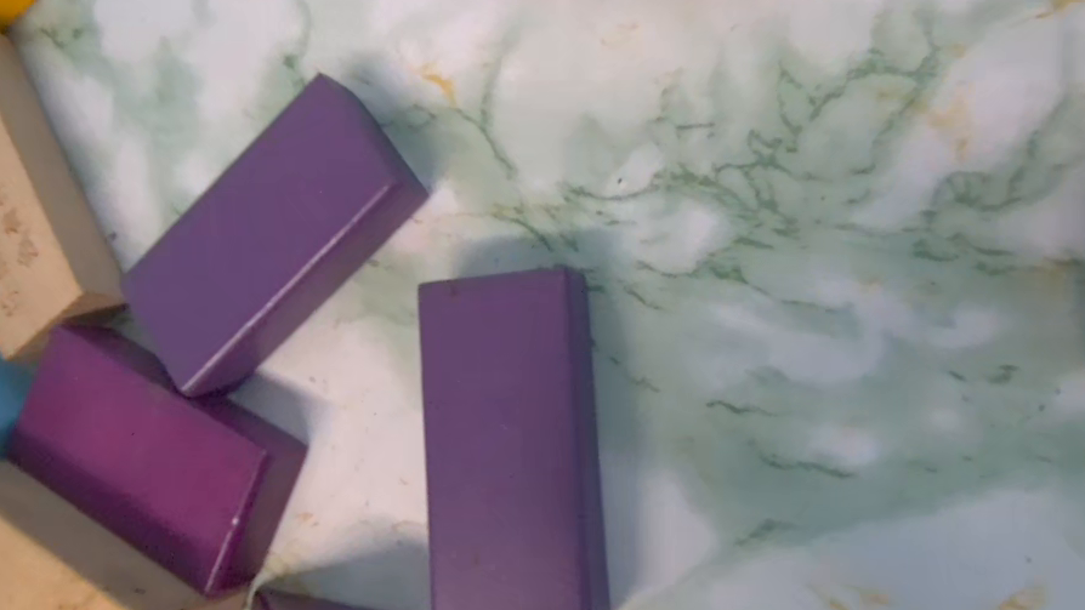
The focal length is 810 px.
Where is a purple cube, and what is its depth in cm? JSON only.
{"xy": [313, 199], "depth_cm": 16.0}
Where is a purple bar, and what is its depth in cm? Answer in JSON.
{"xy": [507, 330], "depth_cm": 14.6}
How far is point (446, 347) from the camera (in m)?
0.149
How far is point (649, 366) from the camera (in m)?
0.153
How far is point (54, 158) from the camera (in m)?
0.186
